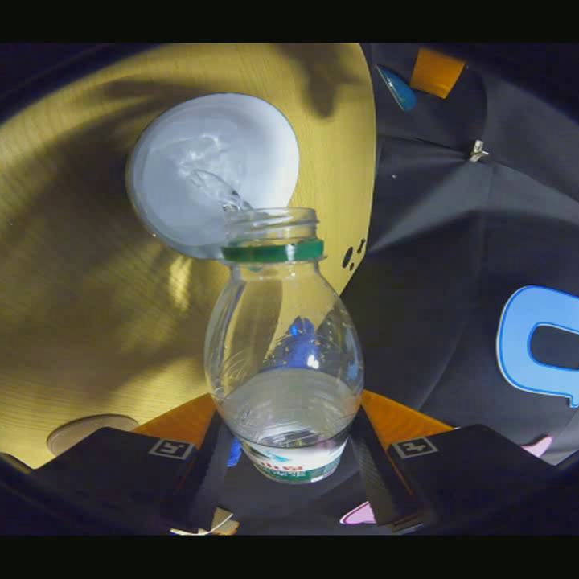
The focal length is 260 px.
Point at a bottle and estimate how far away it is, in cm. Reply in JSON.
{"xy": [283, 360], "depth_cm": 8.6}
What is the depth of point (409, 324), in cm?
49.3
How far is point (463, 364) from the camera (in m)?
0.389
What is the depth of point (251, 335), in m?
0.086
